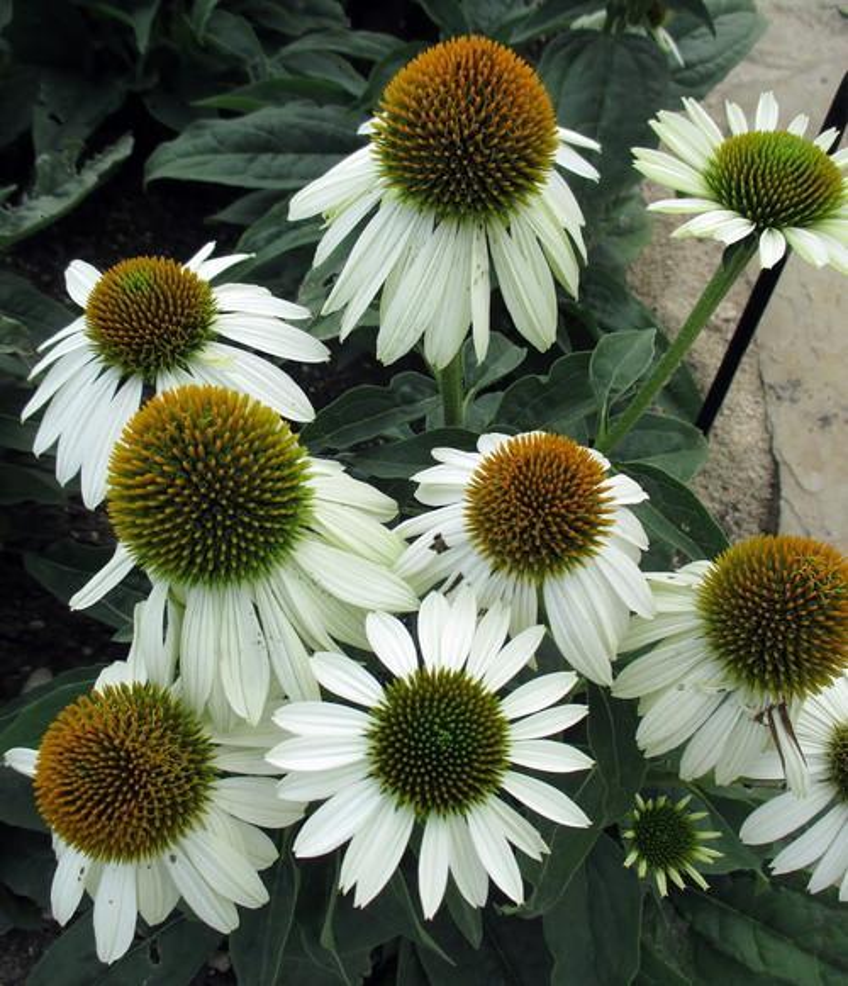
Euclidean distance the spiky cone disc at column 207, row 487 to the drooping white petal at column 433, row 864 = 80 millimeters
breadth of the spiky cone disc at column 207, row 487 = 37 millimeters
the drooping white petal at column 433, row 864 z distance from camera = 290 millimeters
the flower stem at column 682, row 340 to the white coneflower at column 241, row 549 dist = 112 millimeters
